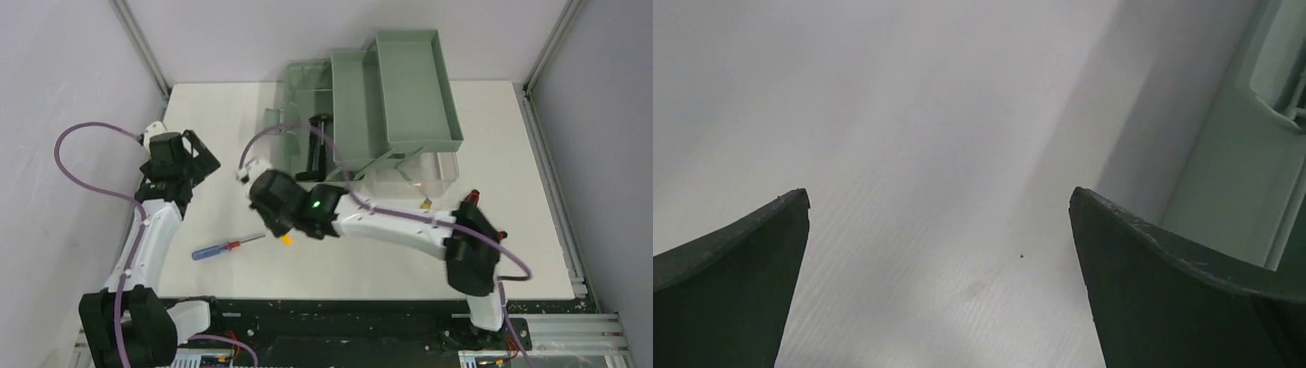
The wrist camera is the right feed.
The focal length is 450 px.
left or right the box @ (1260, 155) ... right
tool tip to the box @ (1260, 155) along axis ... 3.6 in
